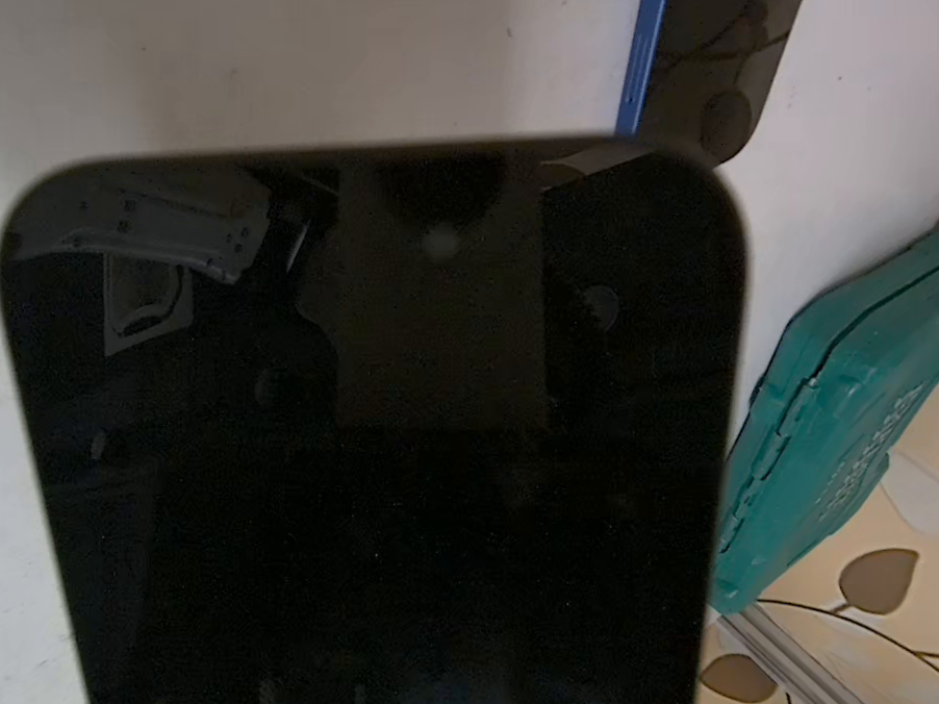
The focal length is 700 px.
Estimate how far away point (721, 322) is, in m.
0.07
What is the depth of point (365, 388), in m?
0.07
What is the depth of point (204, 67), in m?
0.14
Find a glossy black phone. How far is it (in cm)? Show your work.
Location: (377, 375)
Endpoints: (69, 604), (704, 604)
Apparent size = 704 - 69 = 635 px
True size ≈ 7.3 cm
Distance from the camera = focal length * true size / apparent size = 700 * 7.3 / 635 = 8.0 cm
